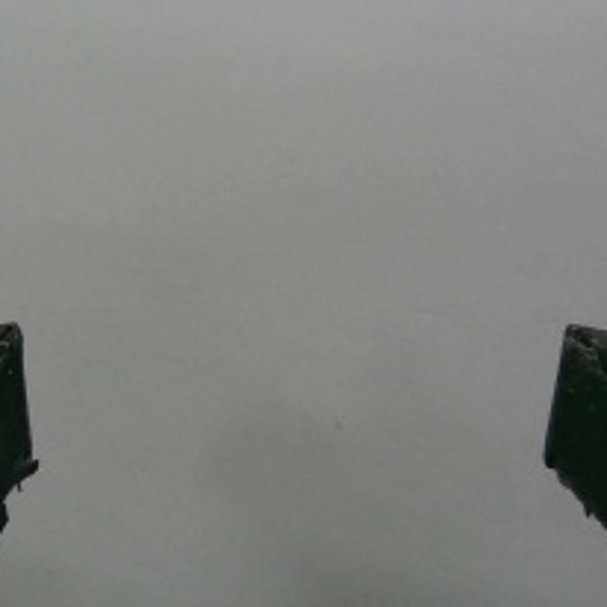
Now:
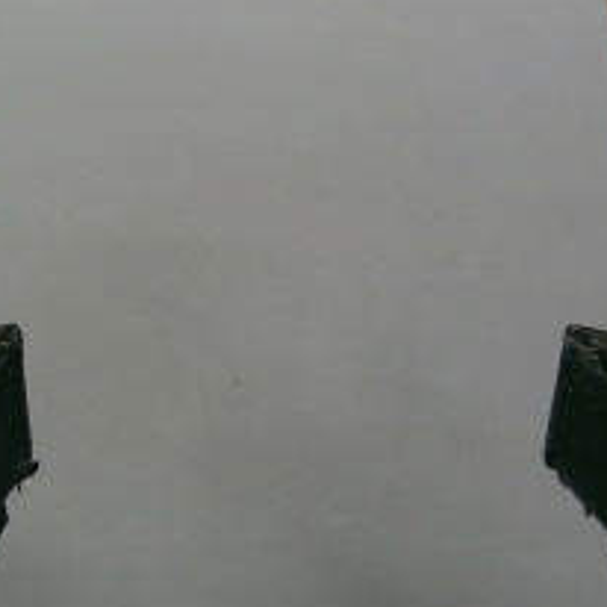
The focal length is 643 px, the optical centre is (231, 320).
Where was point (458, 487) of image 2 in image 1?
[561, 551]
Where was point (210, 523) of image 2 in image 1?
[310, 566]
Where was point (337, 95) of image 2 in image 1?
[438, 135]
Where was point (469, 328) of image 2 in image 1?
hidden
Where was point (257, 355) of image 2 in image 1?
[358, 396]
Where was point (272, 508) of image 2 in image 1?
[373, 556]
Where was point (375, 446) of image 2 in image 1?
[477, 501]
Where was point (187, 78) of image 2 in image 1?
[288, 107]
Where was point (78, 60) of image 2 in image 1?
[180, 82]
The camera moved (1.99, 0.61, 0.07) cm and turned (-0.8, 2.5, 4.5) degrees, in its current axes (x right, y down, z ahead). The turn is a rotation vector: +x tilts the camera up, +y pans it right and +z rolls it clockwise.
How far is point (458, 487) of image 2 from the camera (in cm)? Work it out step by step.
Match in image 1: (561, 551)
Lens distortion: small
Corrected for the turn = (561, 551) rotated by (0.8, -2.5, -4.5) degrees = (541, 511)
Parallax in x = 541 - 458 = 83 px
Pixels from centre = 541 - 231 = 310 px
Depth = (focal length * move right - pixels from centre * move ahead) / parallax = (643 * 1.99 - 310 * 0.07) / 83 = (1279.57 - 21.7) / 83 = 1257.87 / 83 = 15.2 cm
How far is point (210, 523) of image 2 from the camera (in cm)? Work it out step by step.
Match in image 1: (310, 566)
Lens distortion: small
Corrected for the turn = (310, 566) rotated by (0.8, -2.5, -4.5) degrees = (300, 549)
Parallax in x = 300 - 210 = 90 px
Pixels from centre = 300 - 231 = 69 px
Depth = (focal length * move right - pixels from centre * move ahead) / parallax = (643 * 1.99 - 69 * 0.07) / 90 = (1279.57 - 4.83) / 90 = 1274.74 / 90 = 14.2 cm
